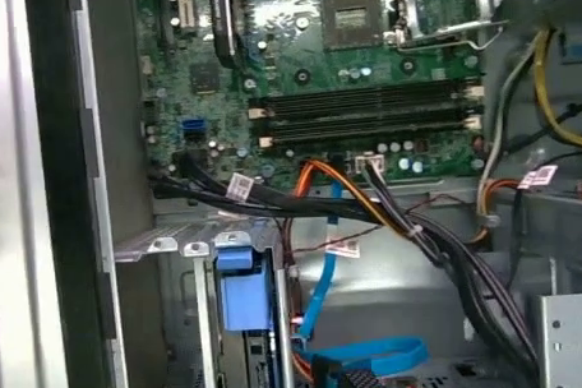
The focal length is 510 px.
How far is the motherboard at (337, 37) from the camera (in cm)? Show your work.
True span ≈ 23.5 cm
Edge pixels: (138, 37), (467, 37)
Span in pixels = 467 − 138 = 329 px
Distance from the camera = focal length × true span ÷ span in pixels = 510 × 23.5 ÷ 329 = 36.4 cm
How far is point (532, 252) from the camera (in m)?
0.299
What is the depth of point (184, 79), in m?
0.379
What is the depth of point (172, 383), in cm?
38.1
